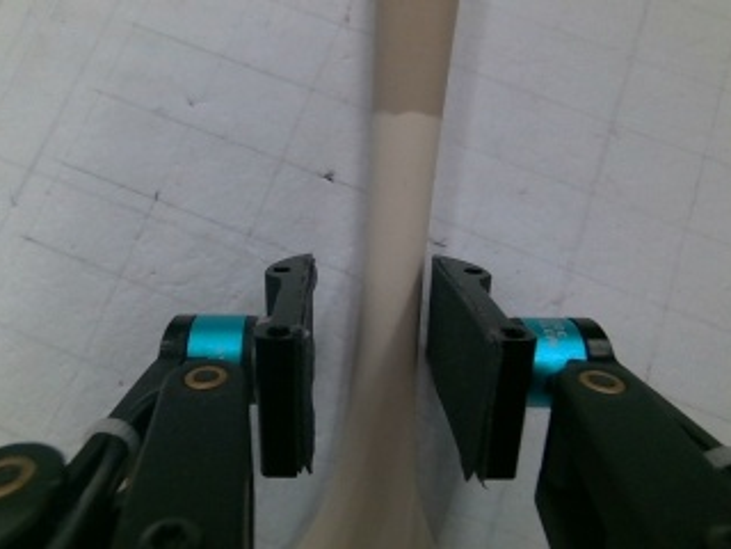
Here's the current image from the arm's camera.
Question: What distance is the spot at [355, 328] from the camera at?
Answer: Approximately 106 millimetres

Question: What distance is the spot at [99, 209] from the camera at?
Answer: Approximately 110 millimetres

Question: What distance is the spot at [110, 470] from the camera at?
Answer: Approximately 57 millimetres

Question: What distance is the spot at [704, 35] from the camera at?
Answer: Approximately 134 millimetres

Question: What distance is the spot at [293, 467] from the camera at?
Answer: Approximately 70 millimetres

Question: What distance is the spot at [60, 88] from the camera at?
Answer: Approximately 114 millimetres

